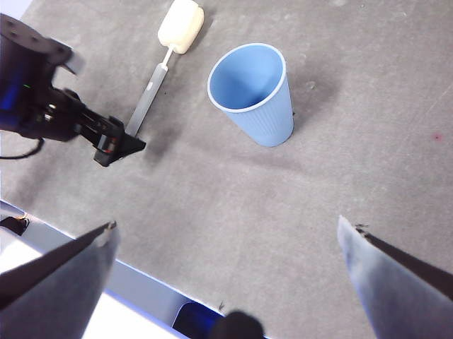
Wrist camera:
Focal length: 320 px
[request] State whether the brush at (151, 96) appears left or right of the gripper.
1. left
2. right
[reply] 1
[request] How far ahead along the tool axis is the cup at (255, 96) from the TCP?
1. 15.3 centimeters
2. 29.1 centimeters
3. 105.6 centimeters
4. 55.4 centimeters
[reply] 2
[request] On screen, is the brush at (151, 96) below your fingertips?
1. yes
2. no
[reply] 2
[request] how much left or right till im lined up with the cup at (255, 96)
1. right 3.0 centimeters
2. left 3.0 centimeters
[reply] 1
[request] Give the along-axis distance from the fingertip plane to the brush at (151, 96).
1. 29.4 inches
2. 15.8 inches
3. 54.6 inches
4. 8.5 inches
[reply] 2
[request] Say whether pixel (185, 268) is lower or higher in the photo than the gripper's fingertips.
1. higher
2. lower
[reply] 2
